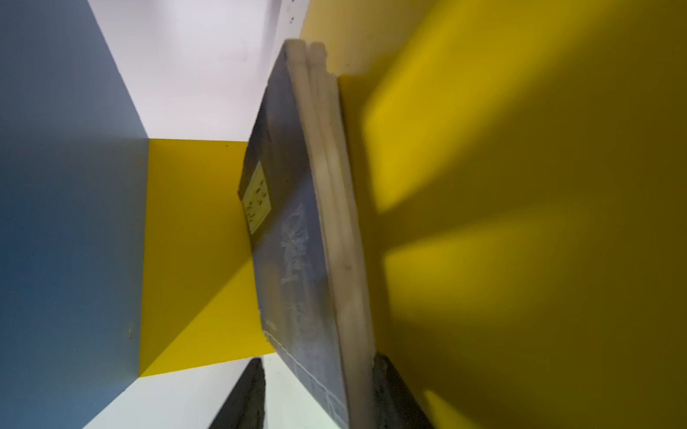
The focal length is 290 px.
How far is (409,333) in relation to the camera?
3.77 inches

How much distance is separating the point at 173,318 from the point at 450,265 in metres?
0.25

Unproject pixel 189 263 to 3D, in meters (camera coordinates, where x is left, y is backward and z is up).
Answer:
(0.143, -0.259, -0.042)

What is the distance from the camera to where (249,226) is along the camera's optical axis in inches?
10.61

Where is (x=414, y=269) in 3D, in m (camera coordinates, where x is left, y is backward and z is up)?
(-0.021, -0.092, -0.015)

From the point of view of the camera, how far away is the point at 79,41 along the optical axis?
0.445 ft

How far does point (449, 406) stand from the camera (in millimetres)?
81

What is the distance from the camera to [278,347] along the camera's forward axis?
0.20 metres

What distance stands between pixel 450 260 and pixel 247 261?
23.6 centimetres

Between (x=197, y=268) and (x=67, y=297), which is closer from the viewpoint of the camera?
(x=67, y=297)

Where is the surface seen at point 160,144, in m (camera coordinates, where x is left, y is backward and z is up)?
(0.181, -0.272, 0.065)

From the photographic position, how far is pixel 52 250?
11.3cm

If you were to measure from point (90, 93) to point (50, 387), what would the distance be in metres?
0.14

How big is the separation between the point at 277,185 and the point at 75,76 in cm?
11.3

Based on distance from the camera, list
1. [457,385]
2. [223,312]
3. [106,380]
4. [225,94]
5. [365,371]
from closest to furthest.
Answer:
[457,385] < [365,371] < [106,380] < [223,312] < [225,94]

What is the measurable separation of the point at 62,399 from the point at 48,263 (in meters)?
0.06

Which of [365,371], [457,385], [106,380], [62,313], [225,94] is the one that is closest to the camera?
[457,385]

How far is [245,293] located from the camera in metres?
0.27

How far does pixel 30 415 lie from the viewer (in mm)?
100

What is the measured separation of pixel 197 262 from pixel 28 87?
186 mm

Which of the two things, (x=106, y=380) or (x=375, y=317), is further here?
(x=106, y=380)

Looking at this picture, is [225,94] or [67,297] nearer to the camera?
[67,297]

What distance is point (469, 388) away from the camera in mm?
75
